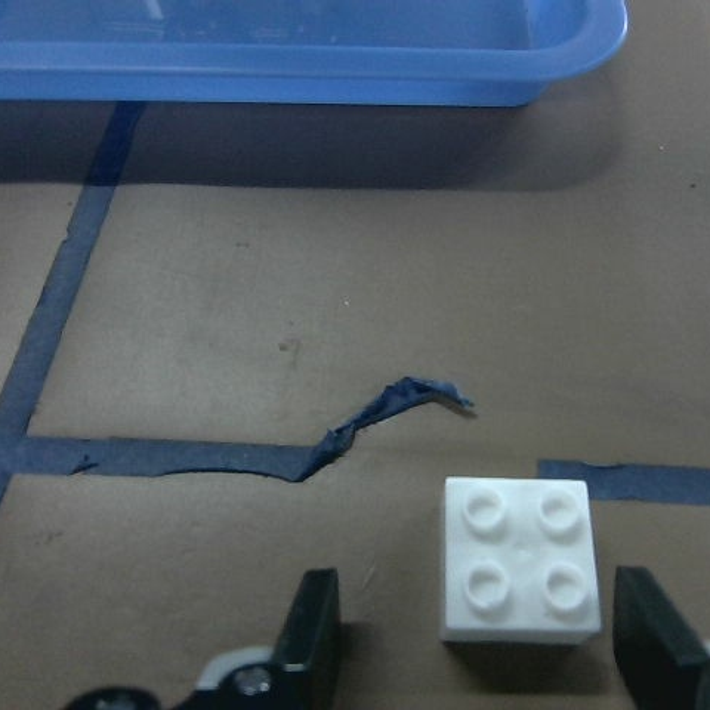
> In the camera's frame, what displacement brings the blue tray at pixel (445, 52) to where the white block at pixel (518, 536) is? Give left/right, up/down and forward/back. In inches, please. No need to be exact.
1 in right, then 5 in down, then 2 in back
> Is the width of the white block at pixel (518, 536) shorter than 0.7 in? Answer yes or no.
no
